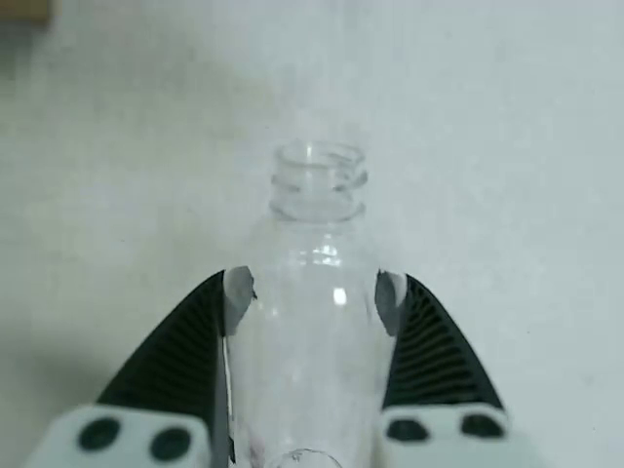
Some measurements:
| farther from camera (point x=573, y=316 vs point x=85, y=73) | point x=573, y=316 |
| point x=444, y=116 depth value | 7 inches |
| sensor-to-point x=516, y=272 distance | 8 inches |
| point x=205, y=309 depth (from camera) | 5 inches |
| point x=565, y=311 camera depth | 9 inches |
